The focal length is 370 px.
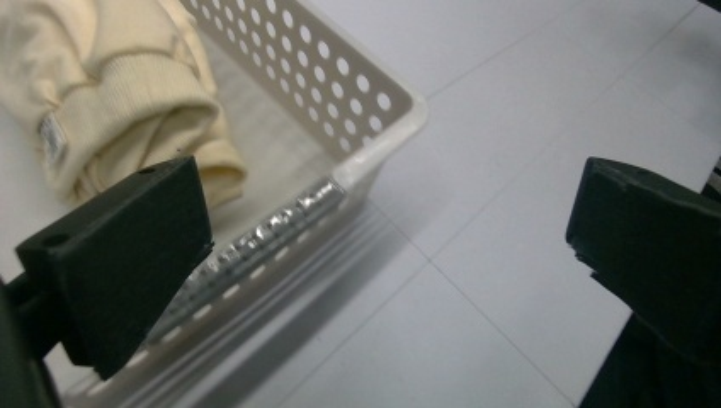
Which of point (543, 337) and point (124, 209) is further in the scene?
point (543, 337)

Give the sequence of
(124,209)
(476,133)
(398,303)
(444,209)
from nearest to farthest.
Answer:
(124,209), (398,303), (444,209), (476,133)

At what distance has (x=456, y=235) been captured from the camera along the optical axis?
234 mm

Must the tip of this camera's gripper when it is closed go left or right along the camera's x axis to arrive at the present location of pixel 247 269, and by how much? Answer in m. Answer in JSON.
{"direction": "left", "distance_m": 0.041}

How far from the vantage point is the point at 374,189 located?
240mm

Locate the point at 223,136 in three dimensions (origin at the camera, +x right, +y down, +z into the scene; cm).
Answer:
(-6.7, -3.3, 18.0)

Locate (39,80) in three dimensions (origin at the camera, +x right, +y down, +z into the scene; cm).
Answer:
(-14.3, -5.5, 16.3)

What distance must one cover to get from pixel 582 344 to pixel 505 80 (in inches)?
8.64

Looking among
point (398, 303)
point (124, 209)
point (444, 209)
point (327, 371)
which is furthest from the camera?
point (444, 209)

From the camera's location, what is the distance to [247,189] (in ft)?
0.73

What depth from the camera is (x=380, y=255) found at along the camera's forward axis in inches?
8.57

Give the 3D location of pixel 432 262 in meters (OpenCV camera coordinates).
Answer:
(0.043, 0.035, 0.221)

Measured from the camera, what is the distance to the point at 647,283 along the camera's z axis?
2.71 inches

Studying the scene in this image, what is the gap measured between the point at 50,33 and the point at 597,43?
454mm

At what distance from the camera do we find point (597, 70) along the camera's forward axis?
0.36 metres

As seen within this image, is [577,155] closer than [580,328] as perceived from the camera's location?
No

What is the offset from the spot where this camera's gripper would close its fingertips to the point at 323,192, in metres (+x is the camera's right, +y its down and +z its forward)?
(-0.018, 0.001, 0.025)

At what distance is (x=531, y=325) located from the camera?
212mm

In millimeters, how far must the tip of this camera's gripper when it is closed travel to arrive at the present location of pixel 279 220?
37

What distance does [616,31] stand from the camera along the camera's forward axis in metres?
0.40

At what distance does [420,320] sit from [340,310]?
0.04 m

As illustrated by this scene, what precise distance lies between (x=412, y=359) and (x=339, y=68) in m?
0.16

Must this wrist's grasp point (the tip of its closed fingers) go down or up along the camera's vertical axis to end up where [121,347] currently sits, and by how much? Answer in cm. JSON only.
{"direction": "down", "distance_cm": 2.9}

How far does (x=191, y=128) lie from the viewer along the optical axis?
0.17 m

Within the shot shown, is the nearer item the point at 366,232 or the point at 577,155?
the point at 366,232

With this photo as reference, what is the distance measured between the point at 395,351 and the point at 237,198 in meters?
0.12

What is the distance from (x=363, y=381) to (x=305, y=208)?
103 mm
